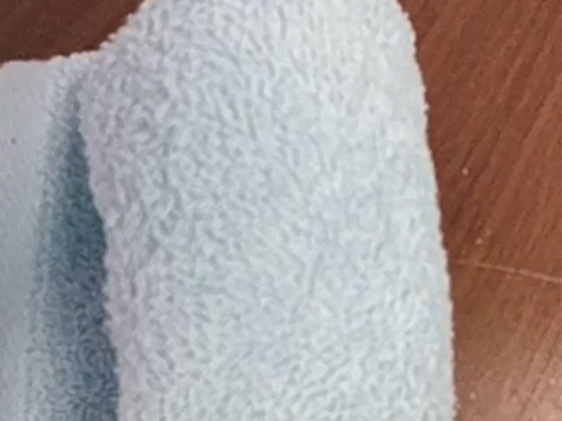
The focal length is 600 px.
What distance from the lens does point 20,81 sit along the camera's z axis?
0.126 meters

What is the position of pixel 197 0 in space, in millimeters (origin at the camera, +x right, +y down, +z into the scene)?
(-12, -30, 82)

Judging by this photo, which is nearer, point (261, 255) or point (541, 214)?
point (261, 255)

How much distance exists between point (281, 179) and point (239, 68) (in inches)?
0.64

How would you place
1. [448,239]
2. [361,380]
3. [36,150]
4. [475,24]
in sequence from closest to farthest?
1. [361,380]
2. [36,150]
3. [448,239]
4. [475,24]

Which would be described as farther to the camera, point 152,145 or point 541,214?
point 541,214

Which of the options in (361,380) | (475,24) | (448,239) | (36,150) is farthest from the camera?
(475,24)

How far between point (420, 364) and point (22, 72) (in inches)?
4.18

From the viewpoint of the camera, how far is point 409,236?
84 mm

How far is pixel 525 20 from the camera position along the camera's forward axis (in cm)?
16.8

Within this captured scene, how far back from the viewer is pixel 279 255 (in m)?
0.078

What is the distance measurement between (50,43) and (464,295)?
5.18 inches

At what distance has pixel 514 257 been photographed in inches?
5.53

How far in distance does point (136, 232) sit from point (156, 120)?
0.016 metres

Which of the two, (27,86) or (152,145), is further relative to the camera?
(27,86)

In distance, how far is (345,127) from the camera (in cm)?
8.3

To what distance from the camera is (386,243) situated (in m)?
0.082

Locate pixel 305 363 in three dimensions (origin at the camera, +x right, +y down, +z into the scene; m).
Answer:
(0.003, 0.020, 0.076)

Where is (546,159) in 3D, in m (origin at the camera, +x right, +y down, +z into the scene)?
(0.071, -0.015, 0.151)

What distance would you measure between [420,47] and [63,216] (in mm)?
105

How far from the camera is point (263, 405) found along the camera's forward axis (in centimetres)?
7.5

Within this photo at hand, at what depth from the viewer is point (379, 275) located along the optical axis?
0.264ft

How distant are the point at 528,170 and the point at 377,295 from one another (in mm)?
90
